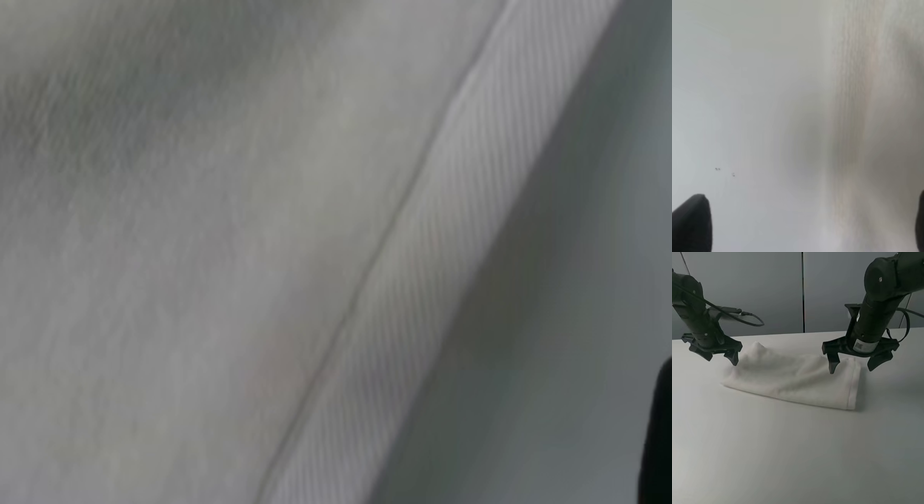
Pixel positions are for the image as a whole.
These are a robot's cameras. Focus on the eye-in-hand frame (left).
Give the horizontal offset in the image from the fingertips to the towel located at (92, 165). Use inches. left: 1.4 in
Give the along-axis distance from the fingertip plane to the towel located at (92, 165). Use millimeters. roughly 84 mm
